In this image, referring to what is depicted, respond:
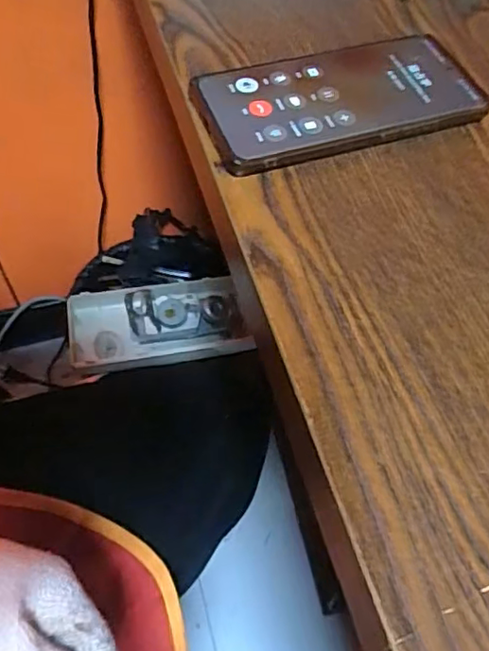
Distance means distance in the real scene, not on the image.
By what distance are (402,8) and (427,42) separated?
4.8cm

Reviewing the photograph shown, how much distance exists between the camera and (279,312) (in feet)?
0.855

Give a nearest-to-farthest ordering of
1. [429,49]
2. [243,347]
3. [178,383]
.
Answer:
1. [429,49]
2. [178,383]
3. [243,347]

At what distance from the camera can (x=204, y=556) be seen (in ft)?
1.907

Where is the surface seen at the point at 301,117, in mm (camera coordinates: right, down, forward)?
(30, -110, 301)

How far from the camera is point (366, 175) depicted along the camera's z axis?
29.6 centimetres

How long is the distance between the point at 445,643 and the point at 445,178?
0.211 m

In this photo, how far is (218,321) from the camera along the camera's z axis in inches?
30.05

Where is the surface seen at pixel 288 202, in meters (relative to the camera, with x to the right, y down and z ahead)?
(0.022, -0.062, 0.289)

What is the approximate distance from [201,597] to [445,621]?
2.337ft

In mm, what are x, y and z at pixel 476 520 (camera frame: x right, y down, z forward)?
(86, 72, 219)

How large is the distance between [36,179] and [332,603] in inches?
29.39

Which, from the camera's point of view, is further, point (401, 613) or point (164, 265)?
point (164, 265)

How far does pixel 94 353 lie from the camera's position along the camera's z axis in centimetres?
75.7

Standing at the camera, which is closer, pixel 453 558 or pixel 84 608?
pixel 453 558

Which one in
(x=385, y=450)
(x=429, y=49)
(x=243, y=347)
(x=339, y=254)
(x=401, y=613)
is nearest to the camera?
(x=401, y=613)

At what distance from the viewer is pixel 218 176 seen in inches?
11.76

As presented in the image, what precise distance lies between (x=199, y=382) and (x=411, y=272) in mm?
325

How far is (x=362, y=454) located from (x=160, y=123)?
683mm

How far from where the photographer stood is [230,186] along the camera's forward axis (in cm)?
29.6

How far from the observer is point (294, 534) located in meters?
0.885

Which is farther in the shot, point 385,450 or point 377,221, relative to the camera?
point 377,221

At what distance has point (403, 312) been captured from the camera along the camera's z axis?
26.1 cm
